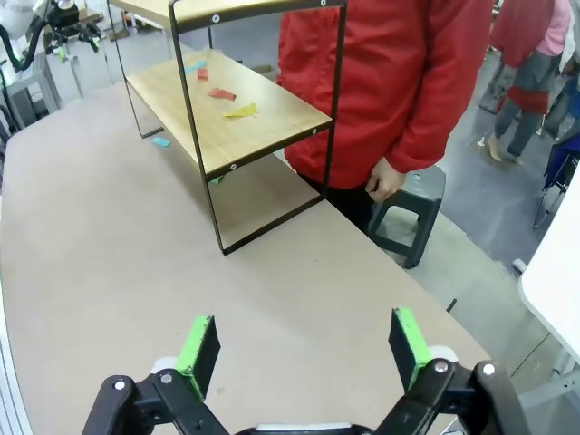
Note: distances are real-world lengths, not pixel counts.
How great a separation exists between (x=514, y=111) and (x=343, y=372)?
1896 millimetres

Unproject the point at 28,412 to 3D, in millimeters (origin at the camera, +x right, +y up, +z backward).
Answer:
(-393, -284, -333)

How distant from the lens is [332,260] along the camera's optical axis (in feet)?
1.58

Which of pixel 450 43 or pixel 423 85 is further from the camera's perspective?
pixel 423 85

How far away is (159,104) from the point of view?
47.7 cm

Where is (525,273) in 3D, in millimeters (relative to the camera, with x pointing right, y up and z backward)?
(451, -85, -499)

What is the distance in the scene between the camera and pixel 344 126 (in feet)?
2.09

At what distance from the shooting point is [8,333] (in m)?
0.42

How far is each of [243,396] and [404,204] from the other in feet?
3.70

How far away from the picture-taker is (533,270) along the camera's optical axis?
0.50 metres

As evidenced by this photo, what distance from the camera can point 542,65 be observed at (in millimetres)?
1151

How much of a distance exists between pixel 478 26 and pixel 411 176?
3.004 ft

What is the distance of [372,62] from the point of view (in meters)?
0.51

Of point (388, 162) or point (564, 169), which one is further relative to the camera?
point (564, 169)

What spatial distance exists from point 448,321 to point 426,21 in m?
0.48

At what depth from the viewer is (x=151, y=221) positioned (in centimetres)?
56.5

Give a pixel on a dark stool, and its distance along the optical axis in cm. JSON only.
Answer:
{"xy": [408, 204], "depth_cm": 128.9}

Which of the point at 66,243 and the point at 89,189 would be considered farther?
the point at 89,189
